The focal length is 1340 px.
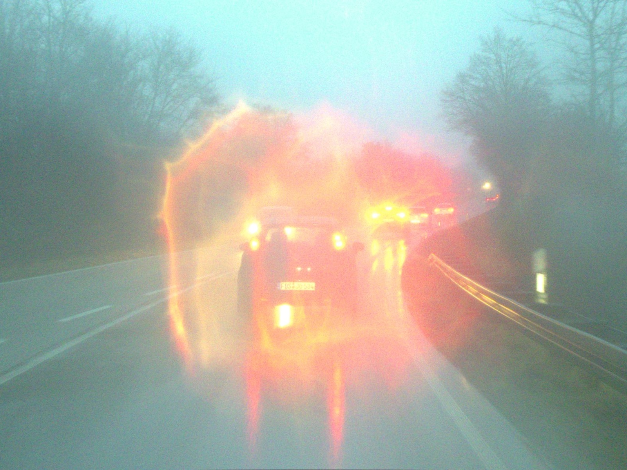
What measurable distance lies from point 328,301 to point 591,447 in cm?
873

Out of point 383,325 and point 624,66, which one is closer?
point 383,325

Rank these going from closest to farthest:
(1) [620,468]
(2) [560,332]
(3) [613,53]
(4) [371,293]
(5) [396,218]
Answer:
(1) [620,468]
(2) [560,332]
(4) [371,293]
(3) [613,53]
(5) [396,218]

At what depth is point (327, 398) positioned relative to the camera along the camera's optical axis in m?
17.3

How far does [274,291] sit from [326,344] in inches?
38.1

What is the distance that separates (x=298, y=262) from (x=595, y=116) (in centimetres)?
1376

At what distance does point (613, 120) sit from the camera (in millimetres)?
28146

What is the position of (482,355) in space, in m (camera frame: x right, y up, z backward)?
(1.71, -1.20, -13.58)

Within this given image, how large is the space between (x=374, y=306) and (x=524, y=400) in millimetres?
6498

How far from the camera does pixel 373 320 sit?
17.2 meters

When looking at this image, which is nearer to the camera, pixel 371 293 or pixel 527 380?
pixel 527 380

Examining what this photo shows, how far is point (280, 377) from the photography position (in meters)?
17.2

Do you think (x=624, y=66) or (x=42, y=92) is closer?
(x=624, y=66)

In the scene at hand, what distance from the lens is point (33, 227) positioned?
1733 inches

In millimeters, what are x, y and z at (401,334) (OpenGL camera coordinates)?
(1038, -1175, -15950)

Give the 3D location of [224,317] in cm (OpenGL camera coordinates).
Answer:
(-114, -104, -1720)

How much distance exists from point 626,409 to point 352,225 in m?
7.14

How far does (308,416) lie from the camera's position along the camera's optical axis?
17.2 metres

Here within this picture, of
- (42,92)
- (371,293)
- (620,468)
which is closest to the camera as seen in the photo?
(620,468)

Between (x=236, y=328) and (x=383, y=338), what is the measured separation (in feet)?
6.21

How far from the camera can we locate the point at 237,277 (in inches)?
681

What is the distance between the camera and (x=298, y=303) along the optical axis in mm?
17319

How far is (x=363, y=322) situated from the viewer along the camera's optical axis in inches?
676
